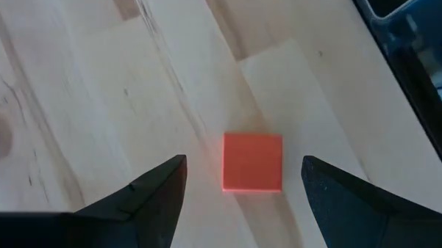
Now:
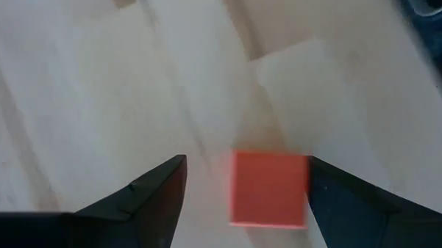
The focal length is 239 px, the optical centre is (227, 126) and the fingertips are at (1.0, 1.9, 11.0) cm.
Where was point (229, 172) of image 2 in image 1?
[221, 152]
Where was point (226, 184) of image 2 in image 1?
[218, 162]
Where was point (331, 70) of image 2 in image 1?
[303, 66]
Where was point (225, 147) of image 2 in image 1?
[216, 131]
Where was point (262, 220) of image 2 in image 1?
[248, 186]
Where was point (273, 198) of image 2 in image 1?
[256, 168]
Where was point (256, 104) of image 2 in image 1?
[242, 96]
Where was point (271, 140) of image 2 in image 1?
[253, 123]
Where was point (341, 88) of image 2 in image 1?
[312, 81]
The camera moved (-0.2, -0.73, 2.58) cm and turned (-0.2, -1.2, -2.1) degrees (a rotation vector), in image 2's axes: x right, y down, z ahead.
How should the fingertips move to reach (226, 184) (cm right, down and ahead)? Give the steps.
In image 1: (218, 162)
Lens distortion: small
Without the rotation = (218, 162) rotated by (0.2, 1.2, 2.1) degrees = (222, 161)
Shift in y = 161 - 184 = -23 px
Pixels from centre = 161 - 126 = 35 px
Depth = (focal length * move down - pixels from centre * move ahead) / shift = (239 * (-0.73) - 35 * 2.58) / (-23) = (-174.47 - 90.3) / (-23) = -264.77 / (-23) = 11.5 cm
Right of the camera = (x - centre x) * depth / focal length = (226 - 227) * 11.5 / 239 = 0.0 cm
Down from the camera = (y - centre y) * depth / focal length = (184 - 126) * 11.5 / 239 = 2.8 cm
From the fingertips = (right, down, depth) - fingertips = (0.0, 2.8, 11.5) - (1.0, 1.9, 11.0) = (-1.0, 0.9, 0.5) cm
Between the fingers? maybe
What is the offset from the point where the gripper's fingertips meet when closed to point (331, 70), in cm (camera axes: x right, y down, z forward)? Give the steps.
In image 1: (303, 66)
Lens distortion: small
Without the rotation = (303, 66) rotated by (0.2, 1.2, 2.1) degrees = (311, 68)
Shift in x = 311 - 331 = -20 px
Pixels from centre = 311 - 227 = 84 px
Depth = (focal length * move right - pixels from centre * move ahead) / shift = (239 * (-0.2) - 84 * 2.58) / (-20) = (-47.8 - 216.72) / (-20) = -264.52 / (-20) = 13.2 cm
Right of the camera = (x - centre x) * depth / focal length = (331 - 227) * 13.2 / 239 = 5.7 cm
Down from the camera = (y - centre y) * depth / focal length = (70 - 126) * 13.2 / 239 = -3.1 cm
From the fingertips = (right, down, depth) - fingertips = (5.7, -3.1, 13.2) - (1.0, 1.9, 11.0) = (4.7, -5.0, 2.2) cm
Between the fingers? no
